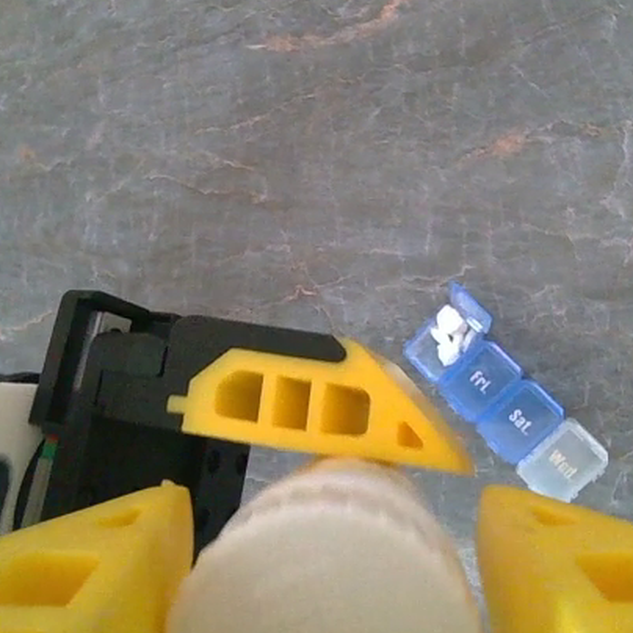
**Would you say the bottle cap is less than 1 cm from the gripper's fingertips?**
no

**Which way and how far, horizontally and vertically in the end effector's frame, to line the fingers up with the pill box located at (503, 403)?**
right 8.8 cm; down 12.2 cm

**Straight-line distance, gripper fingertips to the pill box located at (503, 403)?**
approximately 24.2 cm

